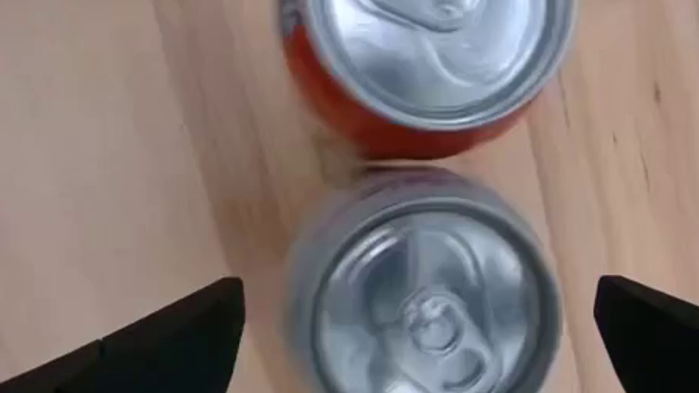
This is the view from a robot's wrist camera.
Who's farther from the camera here, the spot at (128, 278) or the silver can @ (423, 313)? Tell me briefly. The spot at (128, 278) is the farther one.
Who's farther from the camera here, the orange can @ (423, 22) or the spot at (660, 151)? Tell me briefly. The spot at (660, 151) is the farther one.
Who's farther from the camera here, the spot at (285, 208) or the spot at (316, 330)? Tell me briefly. The spot at (285, 208) is the farther one.
Could you check if the spot at (692, 277) is closer to the camera than 500 millimeters? yes
Depth to the spot at (89, 22), please. Tell me briefly. Close to 208 millimeters.
Does the spot at (149, 107) fall at a range of less than 90 millimeters from the camera? no
